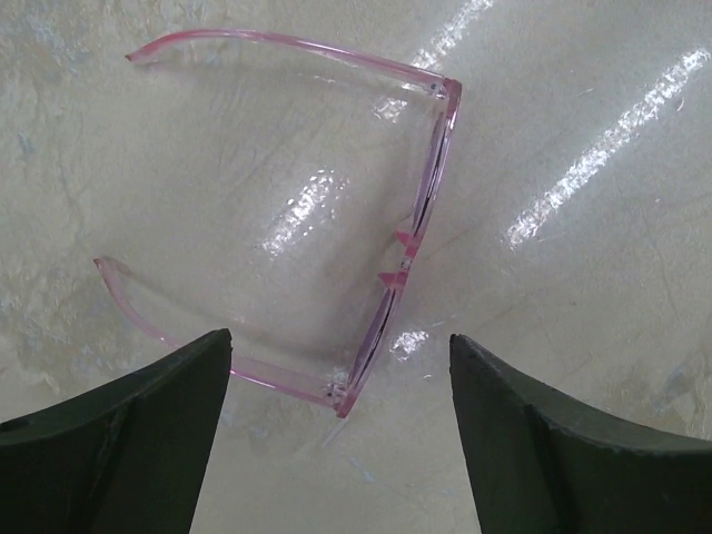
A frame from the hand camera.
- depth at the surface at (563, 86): 7 in
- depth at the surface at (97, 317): 9 in
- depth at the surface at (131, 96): 8 in
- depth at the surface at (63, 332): 10 in
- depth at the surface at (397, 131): 8 in
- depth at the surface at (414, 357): 9 in
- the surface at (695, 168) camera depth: 7 in
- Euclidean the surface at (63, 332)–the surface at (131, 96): 5 in
